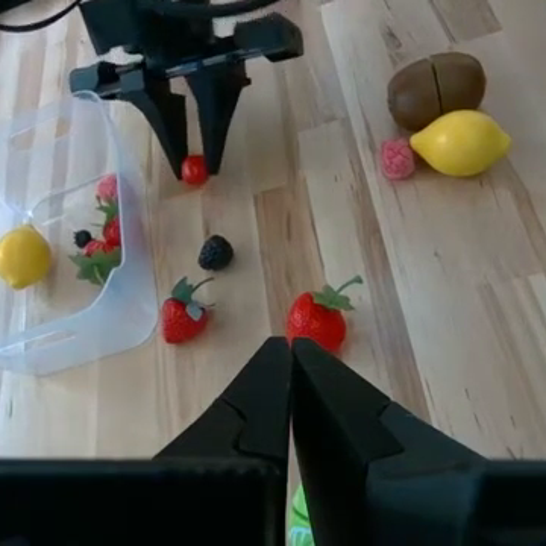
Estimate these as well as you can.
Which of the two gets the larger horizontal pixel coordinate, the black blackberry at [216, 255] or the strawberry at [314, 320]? The strawberry.
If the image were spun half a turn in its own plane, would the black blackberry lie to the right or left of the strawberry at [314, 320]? Right.
